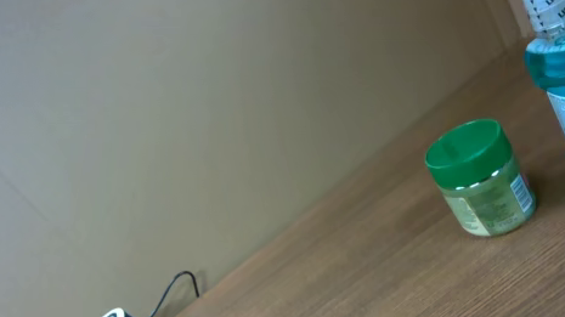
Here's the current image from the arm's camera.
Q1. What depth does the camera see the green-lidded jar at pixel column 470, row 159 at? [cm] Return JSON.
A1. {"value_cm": 31.0}

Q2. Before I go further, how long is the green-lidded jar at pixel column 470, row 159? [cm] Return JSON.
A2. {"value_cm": 9.8}

